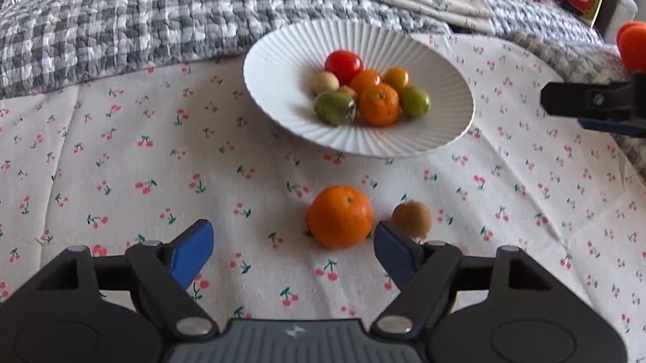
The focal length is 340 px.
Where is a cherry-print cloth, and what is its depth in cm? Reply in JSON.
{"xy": [114, 163], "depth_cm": 26.1}
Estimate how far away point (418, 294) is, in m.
0.071
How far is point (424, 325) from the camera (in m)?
0.061
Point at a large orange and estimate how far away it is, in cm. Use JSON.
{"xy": [340, 219], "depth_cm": 20.5}
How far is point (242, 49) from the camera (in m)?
0.372
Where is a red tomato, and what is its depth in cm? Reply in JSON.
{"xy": [345, 64], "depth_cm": 32.7}
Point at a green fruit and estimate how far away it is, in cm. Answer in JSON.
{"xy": [335, 108], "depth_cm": 27.4}
